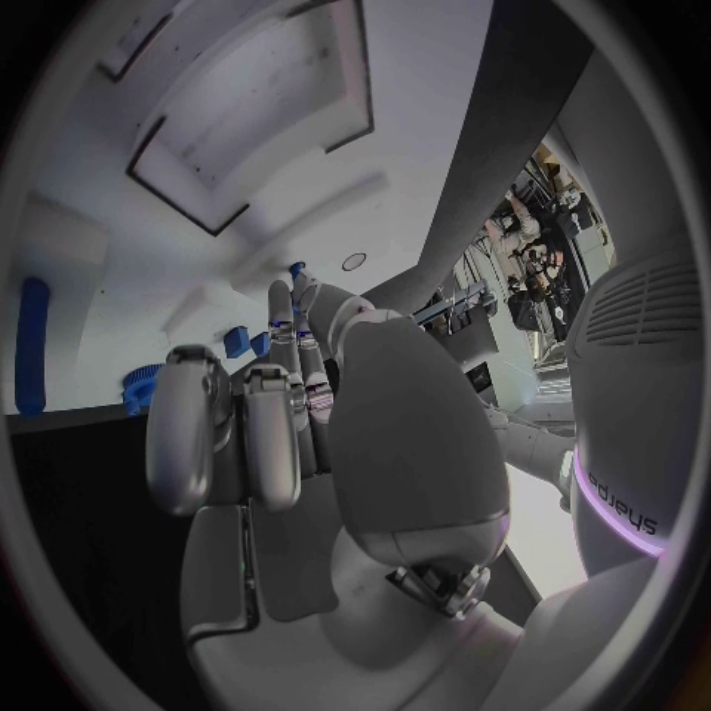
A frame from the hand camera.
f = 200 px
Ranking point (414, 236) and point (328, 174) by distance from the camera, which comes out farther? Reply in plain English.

Checking point (414, 236) against point (328, 174), the farther from the camera turns out to be point (414, 236).

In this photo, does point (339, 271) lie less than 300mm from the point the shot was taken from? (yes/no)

yes

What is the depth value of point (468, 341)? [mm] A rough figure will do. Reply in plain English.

From the viewpoint of this photo, point (468, 341) is 1299mm away.

